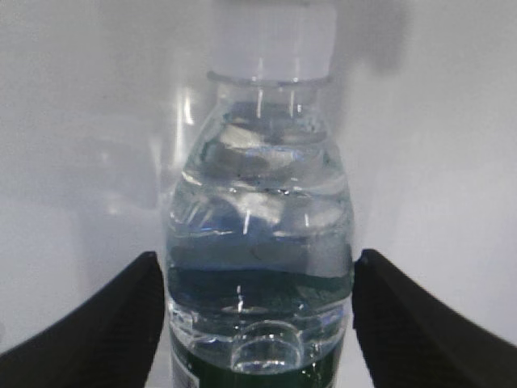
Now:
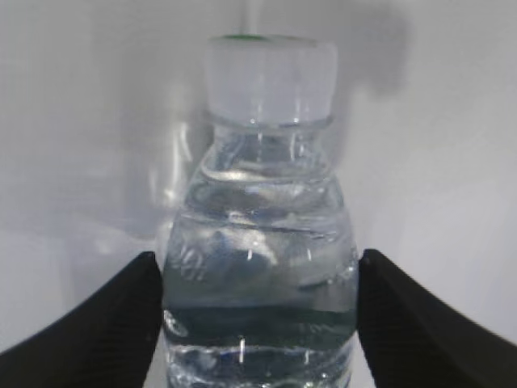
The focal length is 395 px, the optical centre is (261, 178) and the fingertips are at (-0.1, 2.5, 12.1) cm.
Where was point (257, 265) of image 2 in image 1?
[257, 230]
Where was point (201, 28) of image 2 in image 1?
out of view
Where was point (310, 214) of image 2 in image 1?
[309, 178]
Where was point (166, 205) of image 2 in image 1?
[169, 173]
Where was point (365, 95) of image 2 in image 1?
[365, 69]
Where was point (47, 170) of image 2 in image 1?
[58, 134]
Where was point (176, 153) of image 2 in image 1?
[180, 119]
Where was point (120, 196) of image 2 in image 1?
[127, 163]
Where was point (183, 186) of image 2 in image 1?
[186, 151]
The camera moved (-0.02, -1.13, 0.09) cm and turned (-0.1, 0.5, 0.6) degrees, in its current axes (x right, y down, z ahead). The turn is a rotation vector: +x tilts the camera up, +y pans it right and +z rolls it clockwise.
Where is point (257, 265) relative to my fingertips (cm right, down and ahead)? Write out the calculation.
Match in image 1: (257, 230)
Lens distortion: small
With the camera's turn undone = (257, 230) rotated by (0.1, -0.5, -0.6) degrees = (254, 229)
Disparity in y = 229 − 265 = -36 px
Pixels from centre = 229 − 178 = 51 px
Depth = (focal length × move down − pixels from centre × move ahead) ÷ disparity = (395 × (-1.13) − 51 × 0.09) ÷ (-36) = (-446.35 − 4.59) ÷ (-36) = -450.94 ÷ (-36) = 12.5 cm
Right of the camera = (x − centre x) × depth ÷ focal length = (257 − 261) × 12.5 ÷ 395 = -0.1 cm
Down from the camera = (y − centre y) × depth ÷ focal length = (265 − 178) × 12.5 ÷ 395 = 2.8 cm
Offset = (right, down, depth) − fingertips = (-0.1, 2.8, 12.5) − (-0.1, 2.5, 12.1) = (0.0, 0.3, 0.4) cm
Would the fingertips close on that exact spot? yes
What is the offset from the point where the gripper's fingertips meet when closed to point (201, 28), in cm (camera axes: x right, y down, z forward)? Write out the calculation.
Match in image 1: out of view, so can't triangulate
Estimated depth ≈ 11.5 cm
Right of the camera = (x − centre x) × depth ÷ focal length = (201 − 261) × 11.5 ÷ 395 = -1.7 cm
Down from the camera = (y − centre y) × depth ÷ focal length = (28 − 178) × 11.5 ÷ 395 = -4.4 cm
Offset = (right, down, depth) − fingertips = (-1.7, -4.4, 11.5) − (-0.1, 2.5, 12.1) = (-1.6, -6.9, -0.6) cm
Would the fingertips close on that exact spot? no
